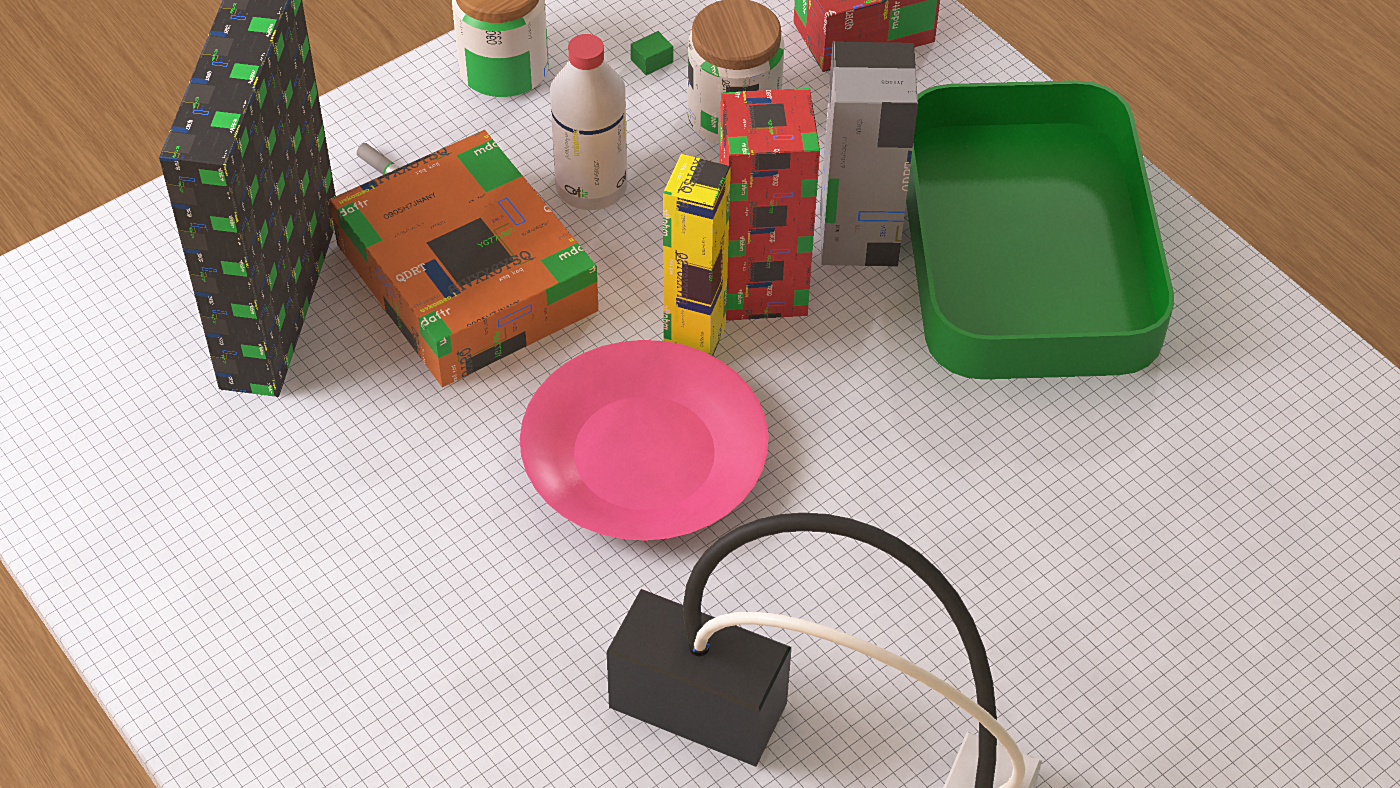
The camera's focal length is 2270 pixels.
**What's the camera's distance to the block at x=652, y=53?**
That's 6.9 ft.

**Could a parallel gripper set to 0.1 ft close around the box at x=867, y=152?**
nope

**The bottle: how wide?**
It measures about 0.2 ft.

